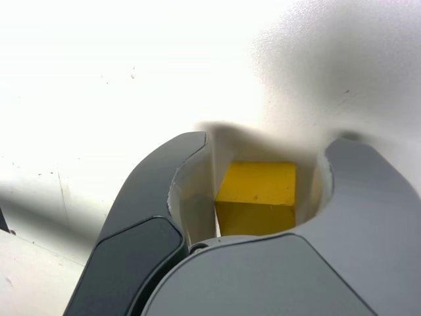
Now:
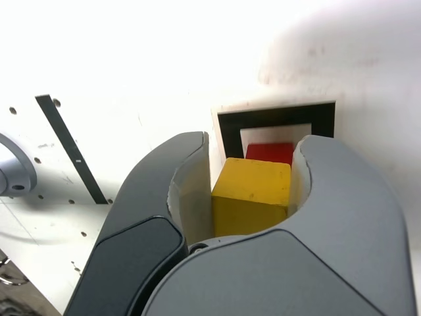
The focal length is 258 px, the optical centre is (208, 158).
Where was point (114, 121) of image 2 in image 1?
[36, 180]
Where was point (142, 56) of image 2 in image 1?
[80, 150]
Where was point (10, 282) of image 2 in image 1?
out of view
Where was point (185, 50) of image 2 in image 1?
[123, 168]
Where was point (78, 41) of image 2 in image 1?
[16, 103]
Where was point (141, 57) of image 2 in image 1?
[79, 150]
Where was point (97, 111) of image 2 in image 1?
[20, 164]
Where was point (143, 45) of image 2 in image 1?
[84, 143]
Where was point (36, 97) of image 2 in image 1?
out of view
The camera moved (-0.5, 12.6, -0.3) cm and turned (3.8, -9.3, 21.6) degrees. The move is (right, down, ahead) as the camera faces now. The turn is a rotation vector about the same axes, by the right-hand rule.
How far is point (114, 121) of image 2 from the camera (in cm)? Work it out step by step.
Same point in image 1: (36, 180)
Lens distortion: small
With the camera's turn undone = (36, 180) rotated by (-3.8, 9.3, -21.6) degrees = (109, 245)
Shift in y = 245 - 121 = 124 px
Pixels from centre = 245 - 158 = 87 px
Depth = (focal length * move down - pixels from centre * move ahead) / shift = (258 * 12.6 - 87 * (-0.3)) / 124 = (3250.8 - (-26.1)) / 124 = 3276.9 / 124 = 26.4 cm
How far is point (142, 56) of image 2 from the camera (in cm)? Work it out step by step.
Same point in image 1: (80, 150)
Lens distortion: small
With the camera's turn undone = (80, 150) rotated by (-3.8, 9.3, -21.6) degrees = (136, 204)
Shift in y = 204 - 56 = 148 px
Pixels from centre = 204 - 158 = 46 px
Depth = (focal length * move down - pixels from centre * move ahead) / shift = (258 * 12.6 - 46 * (-0.3)) / 148 = (3250.8 - (-13.8)) / 148 = 3264.6 / 148 = 22.1 cm
